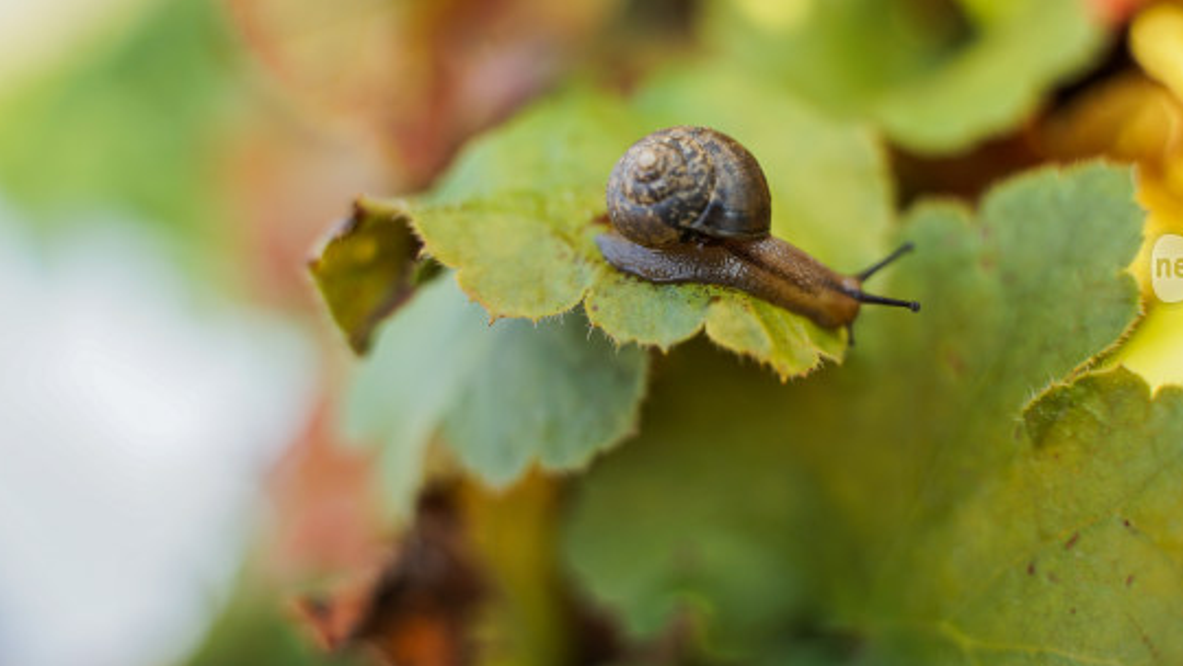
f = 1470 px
**Find the distance between the green leaf @ x=1006, y=542 and the camera. Report lengths in cm. Answer in JSON.**
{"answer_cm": 15.3}

**How far from the camera would you say the brown shell @ x=688, y=189 is (cm)? Answer in JSON.**
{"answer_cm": 15.5}

**At what distance from the camera does the surface at x=443, y=119 appear (cm)? Answer in JSON.**
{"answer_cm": 21.1}

**So how far is the green leaf @ x=1006, y=542 from the brown shell @ x=688, y=189 (cm)? Answer in JSON.**
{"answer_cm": 4.9}

**For this image, determine the depth of the surface at x=986, y=518. Report lengths in cm. Answer in JSON.**
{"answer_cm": 15.6}

**How far off is the surface at x=1048, y=496 from whoever took this picture (cm)? Answer in JSON.**
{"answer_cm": 14.8}

**From this vantage point, how far off is the surface at x=936, y=454 (cm)? Answer in JSON.**
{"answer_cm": 16.8}

